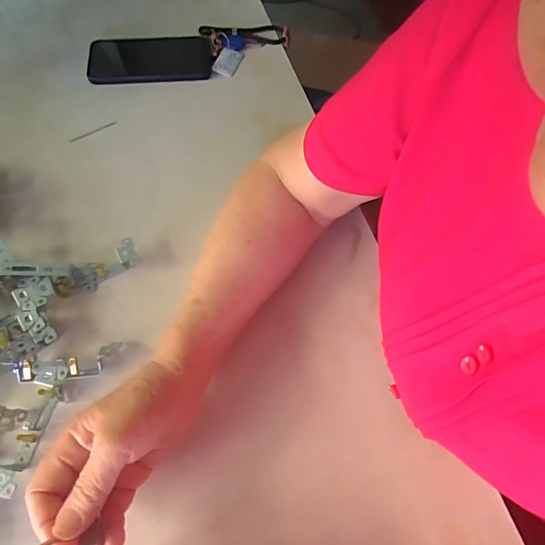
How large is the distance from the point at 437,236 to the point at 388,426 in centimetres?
19.5

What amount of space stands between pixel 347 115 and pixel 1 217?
0.39m

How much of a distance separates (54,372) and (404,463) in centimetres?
32.5

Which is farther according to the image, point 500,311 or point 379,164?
point 379,164

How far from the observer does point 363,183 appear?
32.2 centimetres

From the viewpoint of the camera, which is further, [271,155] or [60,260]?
[60,260]

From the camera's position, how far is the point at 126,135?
524mm

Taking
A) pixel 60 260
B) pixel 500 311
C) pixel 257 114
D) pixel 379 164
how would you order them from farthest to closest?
pixel 257 114
pixel 60 260
pixel 379 164
pixel 500 311

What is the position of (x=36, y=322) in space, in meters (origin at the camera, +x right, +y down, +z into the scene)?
(-0.223, 0.047, 0.369)

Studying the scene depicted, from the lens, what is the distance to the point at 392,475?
1.131 feet

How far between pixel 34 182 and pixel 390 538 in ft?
1.65

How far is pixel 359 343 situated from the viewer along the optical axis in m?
0.39

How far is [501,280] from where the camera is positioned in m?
0.24

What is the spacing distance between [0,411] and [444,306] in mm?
373

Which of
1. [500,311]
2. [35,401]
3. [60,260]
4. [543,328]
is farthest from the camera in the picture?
[60,260]

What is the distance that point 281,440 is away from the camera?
35.3 cm

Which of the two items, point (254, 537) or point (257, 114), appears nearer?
point (254, 537)

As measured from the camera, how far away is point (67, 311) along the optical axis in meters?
0.40

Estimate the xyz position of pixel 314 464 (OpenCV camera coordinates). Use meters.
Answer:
(0.038, 0.171, 0.348)

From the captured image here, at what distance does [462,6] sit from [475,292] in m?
0.16

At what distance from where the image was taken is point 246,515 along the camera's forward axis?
0.33 metres

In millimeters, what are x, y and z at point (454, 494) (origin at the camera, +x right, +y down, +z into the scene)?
(157, 192, 338)

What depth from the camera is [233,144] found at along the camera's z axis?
0.54 meters
